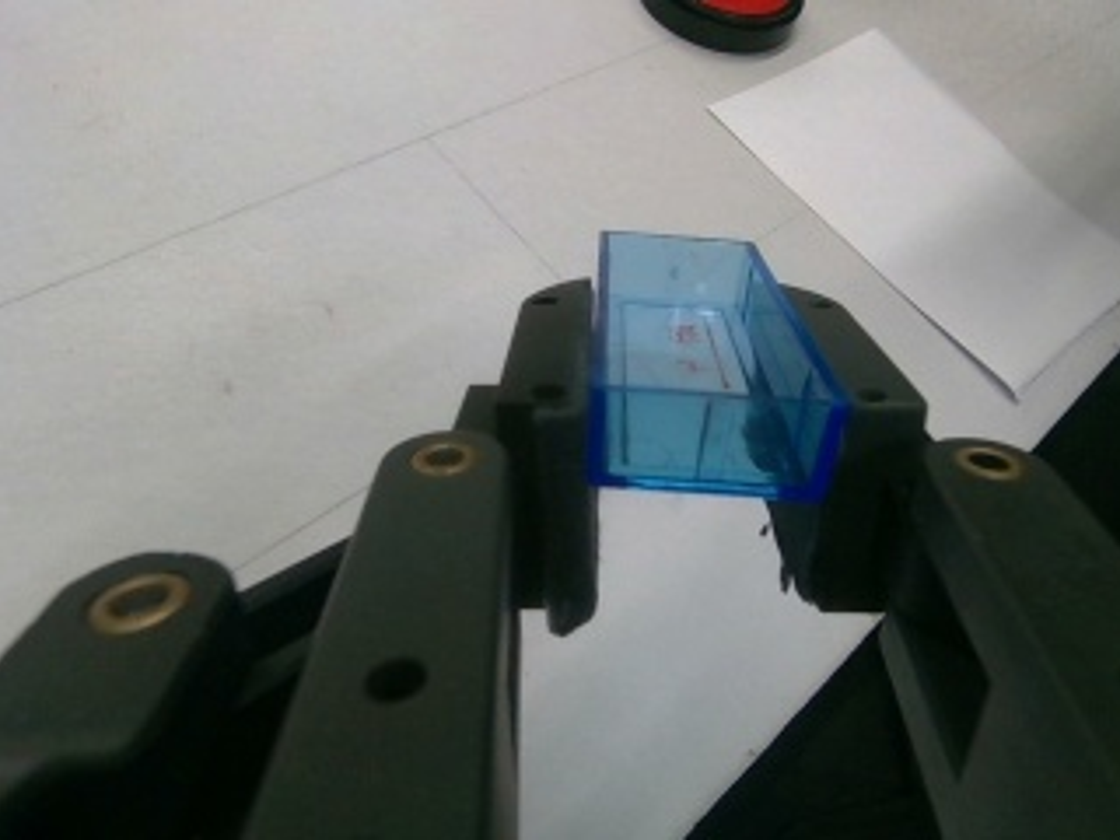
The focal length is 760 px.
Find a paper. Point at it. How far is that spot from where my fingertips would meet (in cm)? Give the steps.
Where the fingertips would meet: pixel (656, 387), depth ≈ 10.8 cm
Paper: pixel (981, 246), depth ≈ 27.8 cm
Forward = object depth − fingertip depth = 27.8 − 10.8 = 17.0 cm
Right of the fingertips ≈ 12.7 cm
Down from the fingertips ≈ -5.9 cm
Total distance = √(forward² + right² + down²) = √(17.0² + 12.7² + (-5.9)²) = 22.0 cm
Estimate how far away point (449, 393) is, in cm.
20.3
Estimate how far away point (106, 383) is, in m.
0.184
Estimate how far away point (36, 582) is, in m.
0.159
